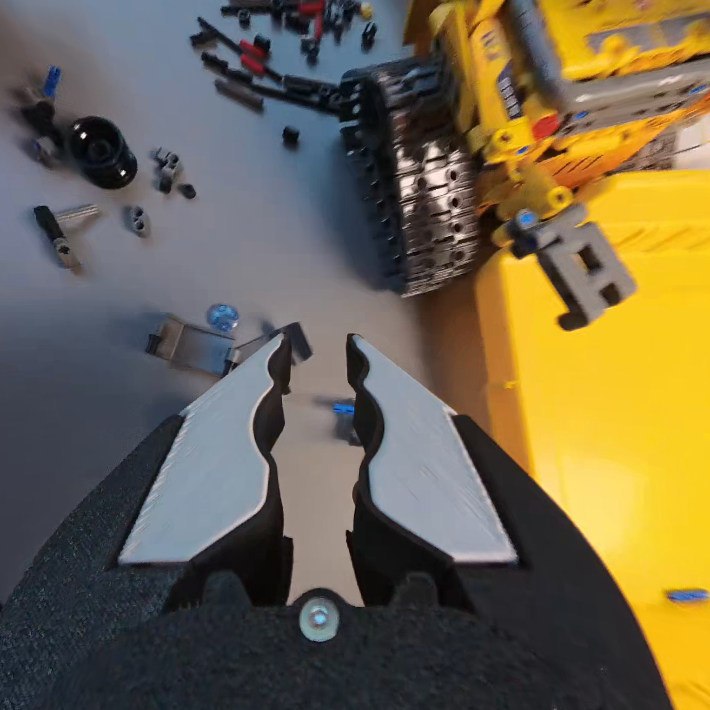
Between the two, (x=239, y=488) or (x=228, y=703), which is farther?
(x=239, y=488)

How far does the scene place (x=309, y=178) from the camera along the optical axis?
23.8cm

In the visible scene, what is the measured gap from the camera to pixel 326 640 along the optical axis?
0.159 feet

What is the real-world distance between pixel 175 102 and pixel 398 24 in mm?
158

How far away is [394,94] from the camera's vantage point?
0.167 meters

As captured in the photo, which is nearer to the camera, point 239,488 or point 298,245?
point 239,488

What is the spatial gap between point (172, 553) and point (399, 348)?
0.595ft

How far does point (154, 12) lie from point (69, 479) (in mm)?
288

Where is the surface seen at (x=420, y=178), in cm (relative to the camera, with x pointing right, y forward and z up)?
(2.8, 18.0, 8.0)

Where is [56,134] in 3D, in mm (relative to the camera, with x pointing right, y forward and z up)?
(-171, 206, 124)

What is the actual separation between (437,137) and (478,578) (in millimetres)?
174

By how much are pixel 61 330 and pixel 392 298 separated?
190 millimetres

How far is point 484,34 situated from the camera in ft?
0.465

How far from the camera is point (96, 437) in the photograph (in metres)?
0.188

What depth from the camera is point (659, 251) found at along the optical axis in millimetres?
204

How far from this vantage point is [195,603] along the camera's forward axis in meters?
0.059

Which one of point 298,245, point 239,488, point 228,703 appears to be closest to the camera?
point 228,703

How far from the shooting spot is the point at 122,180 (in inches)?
8.29

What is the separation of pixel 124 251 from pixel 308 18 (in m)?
0.195

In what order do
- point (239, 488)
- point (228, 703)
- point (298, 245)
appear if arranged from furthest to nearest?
point (298, 245), point (239, 488), point (228, 703)

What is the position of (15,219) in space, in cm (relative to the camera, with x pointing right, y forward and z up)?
(-19.4, 20.1, 7.7)

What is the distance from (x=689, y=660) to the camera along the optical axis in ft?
0.585
